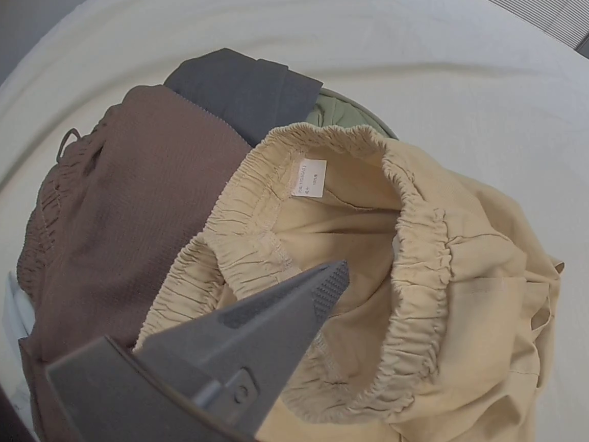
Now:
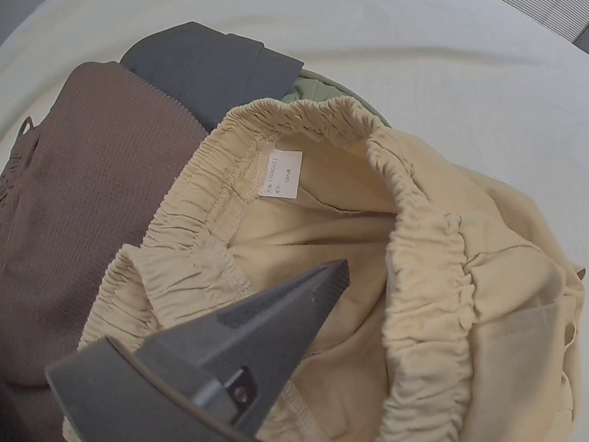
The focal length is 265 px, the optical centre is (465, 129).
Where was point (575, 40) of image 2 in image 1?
[578, 46]
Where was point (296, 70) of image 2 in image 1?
[317, 89]
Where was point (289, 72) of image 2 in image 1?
[311, 91]
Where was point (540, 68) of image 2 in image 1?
[538, 77]
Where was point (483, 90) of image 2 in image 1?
[481, 101]
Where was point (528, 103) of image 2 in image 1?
[524, 112]
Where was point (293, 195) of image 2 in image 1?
[319, 195]
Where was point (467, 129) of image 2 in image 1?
[465, 138]
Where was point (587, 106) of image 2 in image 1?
[584, 113]
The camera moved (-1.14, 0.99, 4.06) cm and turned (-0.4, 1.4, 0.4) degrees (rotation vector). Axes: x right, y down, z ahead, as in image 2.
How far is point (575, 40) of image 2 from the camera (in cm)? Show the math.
In image 1: (578, 46)
Lens distortion: too large to triangulate
Depth ≈ 138.1 cm
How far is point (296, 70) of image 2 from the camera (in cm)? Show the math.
In image 1: (317, 89)
Lens distortion: too large to triangulate
Depth ≈ 19.6 cm
